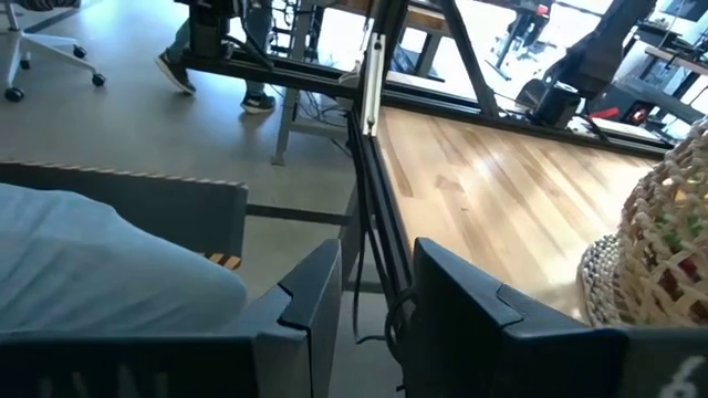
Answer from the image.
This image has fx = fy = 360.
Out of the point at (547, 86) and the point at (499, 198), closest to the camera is the point at (499, 198).
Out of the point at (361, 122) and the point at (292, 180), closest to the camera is the point at (361, 122).
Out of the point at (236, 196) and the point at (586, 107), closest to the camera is the point at (586, 107).
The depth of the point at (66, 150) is 1.511 m.
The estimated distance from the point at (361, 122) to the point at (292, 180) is 1.264 m.
